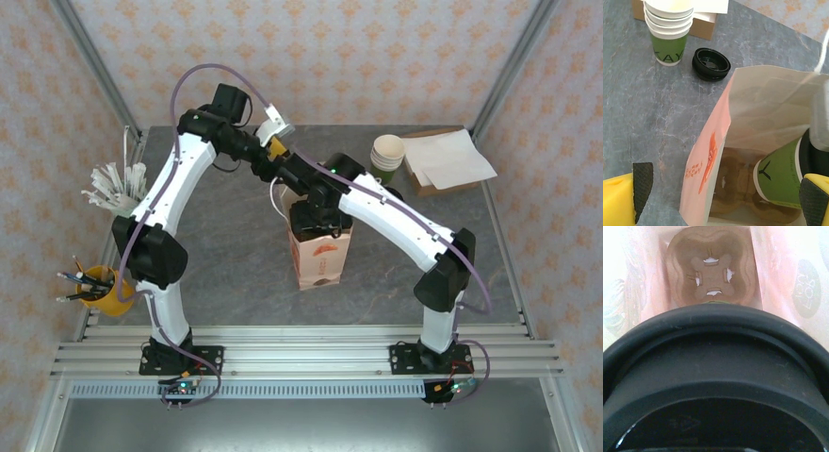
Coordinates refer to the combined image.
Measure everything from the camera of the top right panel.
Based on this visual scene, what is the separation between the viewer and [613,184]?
0.256ft

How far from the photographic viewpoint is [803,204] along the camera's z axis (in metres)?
0.09

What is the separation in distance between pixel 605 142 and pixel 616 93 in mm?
104

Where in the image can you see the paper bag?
[760, 99]

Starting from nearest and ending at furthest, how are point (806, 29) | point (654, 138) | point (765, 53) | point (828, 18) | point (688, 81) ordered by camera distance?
point (654, 138) < point (688, 81) < point (765, 53) < point (828, 18) < point (806, 29)

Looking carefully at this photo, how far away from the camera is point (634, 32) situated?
46.0 cm

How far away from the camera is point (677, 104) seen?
40.5cm

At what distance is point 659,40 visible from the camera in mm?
361

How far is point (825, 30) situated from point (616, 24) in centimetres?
65.9

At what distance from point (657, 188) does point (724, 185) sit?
0.399 ft

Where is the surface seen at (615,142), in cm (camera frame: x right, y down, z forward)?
(-18.5, 5.5, 34.6)

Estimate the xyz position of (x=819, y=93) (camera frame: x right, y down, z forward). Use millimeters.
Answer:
(67, -12, 117)

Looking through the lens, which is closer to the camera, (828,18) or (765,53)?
(765,53)

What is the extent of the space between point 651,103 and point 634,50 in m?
0.15

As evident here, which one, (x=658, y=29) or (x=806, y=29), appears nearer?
(x=658, y=29)

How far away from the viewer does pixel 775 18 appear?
66.6cm

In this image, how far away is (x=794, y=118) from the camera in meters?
0.23

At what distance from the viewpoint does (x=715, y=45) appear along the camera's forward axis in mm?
503
